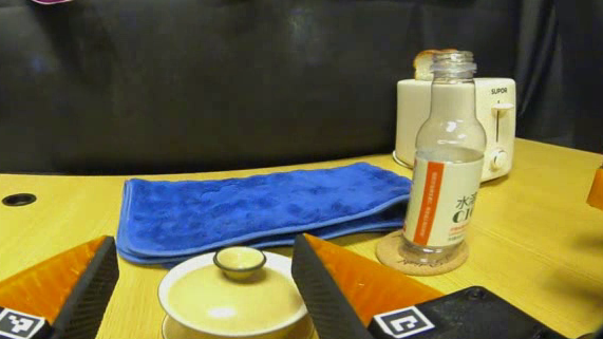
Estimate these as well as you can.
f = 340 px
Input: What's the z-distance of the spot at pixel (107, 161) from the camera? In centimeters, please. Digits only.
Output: 50.8
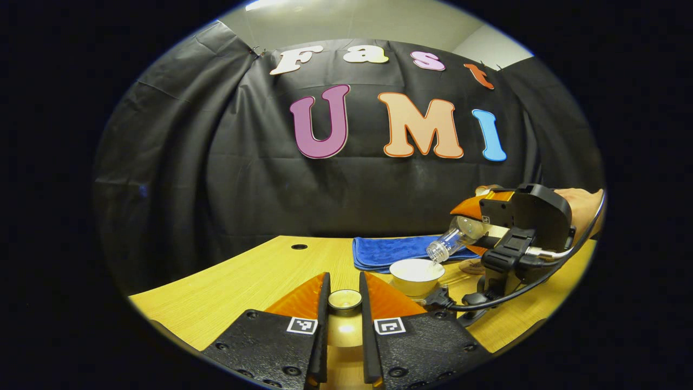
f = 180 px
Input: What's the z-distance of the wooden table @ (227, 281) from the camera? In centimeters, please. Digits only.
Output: 23.6
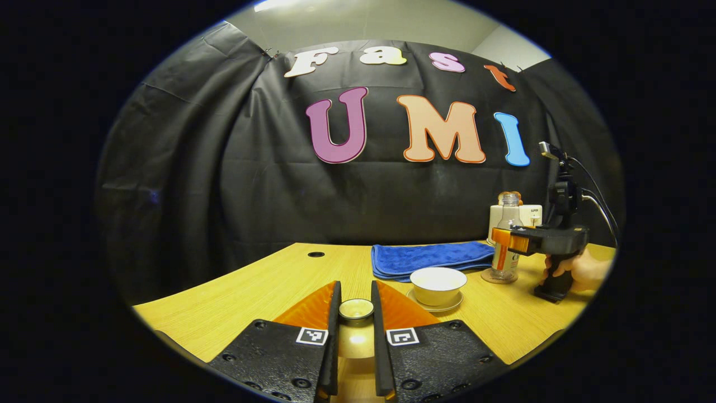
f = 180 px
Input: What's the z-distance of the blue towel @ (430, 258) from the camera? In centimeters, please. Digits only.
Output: 38.0
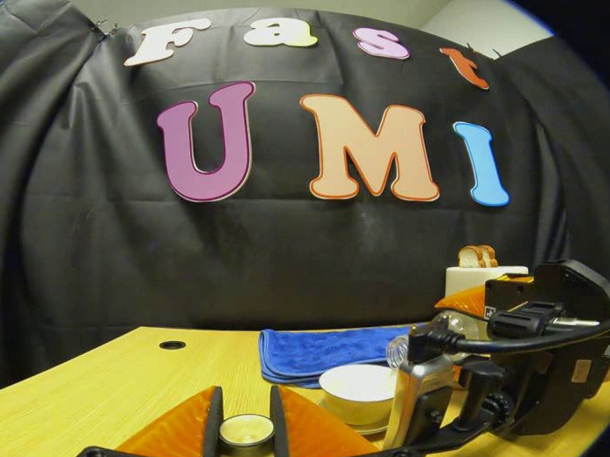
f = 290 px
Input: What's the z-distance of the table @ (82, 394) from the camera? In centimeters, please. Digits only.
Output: 19.4
